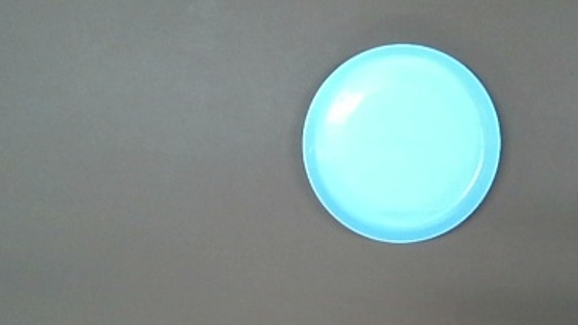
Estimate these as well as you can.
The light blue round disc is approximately 7.3 inches in width.
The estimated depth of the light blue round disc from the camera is 22.9 inches.
